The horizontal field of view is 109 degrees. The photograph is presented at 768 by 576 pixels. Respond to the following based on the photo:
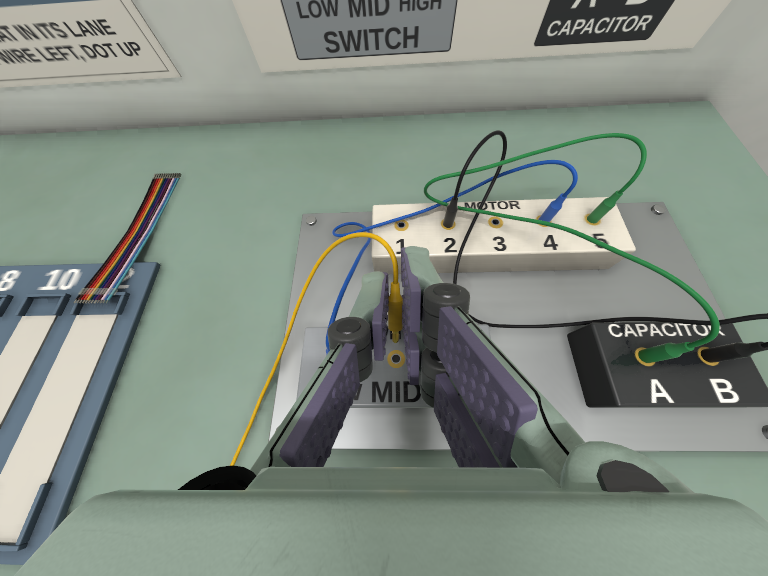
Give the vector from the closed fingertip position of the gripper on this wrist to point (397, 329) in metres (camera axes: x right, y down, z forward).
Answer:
(0.002, 0.016, 0.018)

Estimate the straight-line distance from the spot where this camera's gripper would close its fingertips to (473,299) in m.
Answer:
0.108

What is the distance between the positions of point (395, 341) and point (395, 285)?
35 millimetres

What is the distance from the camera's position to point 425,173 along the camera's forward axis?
0.915ft

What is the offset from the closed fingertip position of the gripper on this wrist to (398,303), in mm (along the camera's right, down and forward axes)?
(2, 1, 11)

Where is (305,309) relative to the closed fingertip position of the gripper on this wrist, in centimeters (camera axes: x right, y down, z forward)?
(-6.9, 1.0, 9.0)

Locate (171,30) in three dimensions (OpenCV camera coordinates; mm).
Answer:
(-194, -235, 249)

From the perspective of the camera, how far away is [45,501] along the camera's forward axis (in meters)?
0.173

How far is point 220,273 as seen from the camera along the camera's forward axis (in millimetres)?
243

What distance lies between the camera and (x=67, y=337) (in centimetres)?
21.6

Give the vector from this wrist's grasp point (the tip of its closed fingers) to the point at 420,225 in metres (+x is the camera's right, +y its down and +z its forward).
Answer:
(0.023, -0.055, 0.081)

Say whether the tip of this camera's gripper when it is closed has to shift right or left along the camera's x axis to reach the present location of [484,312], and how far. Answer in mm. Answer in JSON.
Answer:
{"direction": "right", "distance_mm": 72}

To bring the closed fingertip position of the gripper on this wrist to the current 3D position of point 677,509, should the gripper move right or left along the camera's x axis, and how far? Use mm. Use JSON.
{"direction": "right", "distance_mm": 28}

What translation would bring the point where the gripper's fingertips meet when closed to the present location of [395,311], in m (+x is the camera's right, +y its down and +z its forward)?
(0.001, 0.005, 0.013)

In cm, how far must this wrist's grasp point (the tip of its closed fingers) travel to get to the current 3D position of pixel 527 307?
13.4

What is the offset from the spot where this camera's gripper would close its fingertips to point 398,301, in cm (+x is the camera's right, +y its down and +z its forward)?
(0.2, 0.0, 1.1)

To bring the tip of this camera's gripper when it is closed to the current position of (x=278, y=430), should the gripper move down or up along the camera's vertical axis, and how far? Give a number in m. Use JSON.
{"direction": "down", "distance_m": 0.027}

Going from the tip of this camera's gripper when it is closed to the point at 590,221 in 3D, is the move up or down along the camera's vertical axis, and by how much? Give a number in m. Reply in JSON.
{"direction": "up", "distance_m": 0.057}
